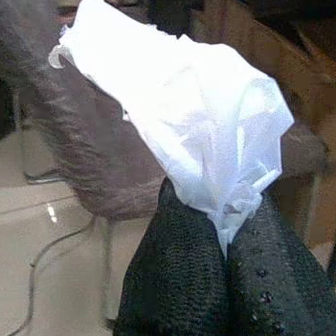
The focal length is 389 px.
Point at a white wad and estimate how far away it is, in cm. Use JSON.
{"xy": [182, 101], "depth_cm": 7.8}
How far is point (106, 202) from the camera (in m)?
0.62
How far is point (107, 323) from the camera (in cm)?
85.9
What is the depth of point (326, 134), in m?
0.78
